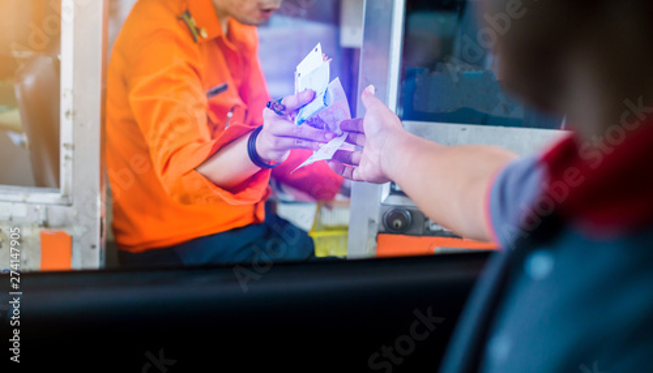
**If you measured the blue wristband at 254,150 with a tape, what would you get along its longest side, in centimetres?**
Roughly 6 centimetres

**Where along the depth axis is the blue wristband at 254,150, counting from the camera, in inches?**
Roughly 46 inches

